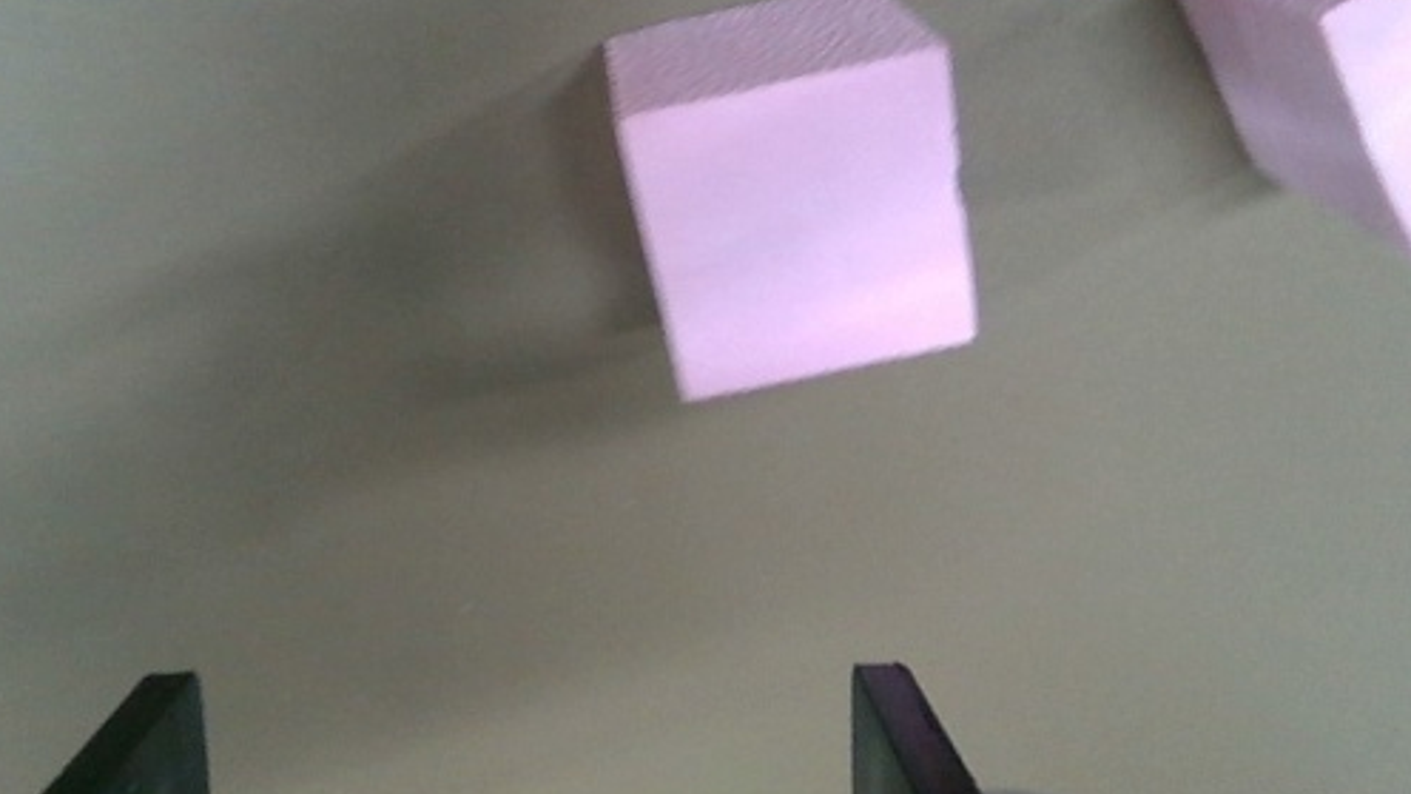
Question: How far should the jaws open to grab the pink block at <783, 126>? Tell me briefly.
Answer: Looks like 6.0 cm.

